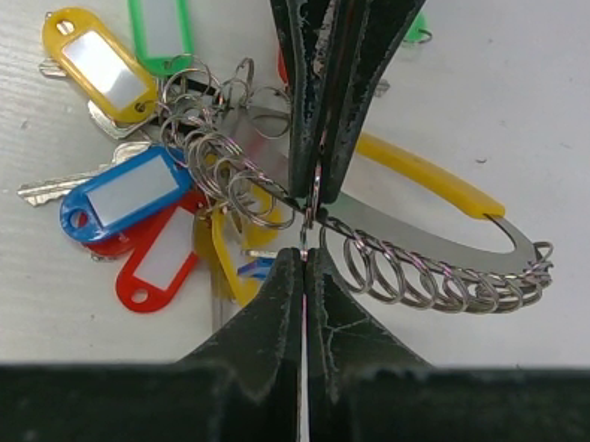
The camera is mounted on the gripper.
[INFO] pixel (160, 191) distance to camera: 20.5 centimetres
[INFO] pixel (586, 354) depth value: 29.9 centimetres
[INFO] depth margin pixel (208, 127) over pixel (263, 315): 11.5 centimetres
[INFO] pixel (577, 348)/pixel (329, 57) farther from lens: Pixel (577, 348)
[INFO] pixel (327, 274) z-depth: 12.2 centimetres
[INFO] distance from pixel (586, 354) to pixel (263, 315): 26.0 centimetres
